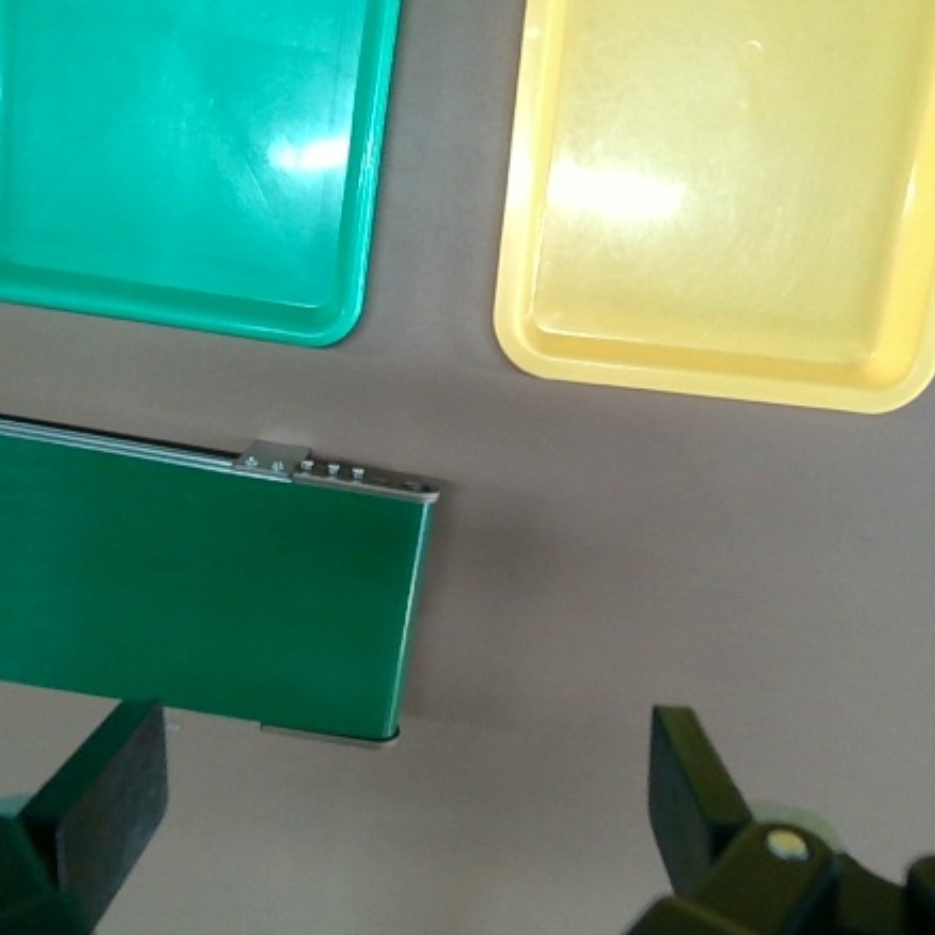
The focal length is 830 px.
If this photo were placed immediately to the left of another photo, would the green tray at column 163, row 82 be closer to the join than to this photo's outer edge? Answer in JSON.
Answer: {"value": "no"}
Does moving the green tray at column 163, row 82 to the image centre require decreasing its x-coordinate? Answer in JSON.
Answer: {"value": "no"}
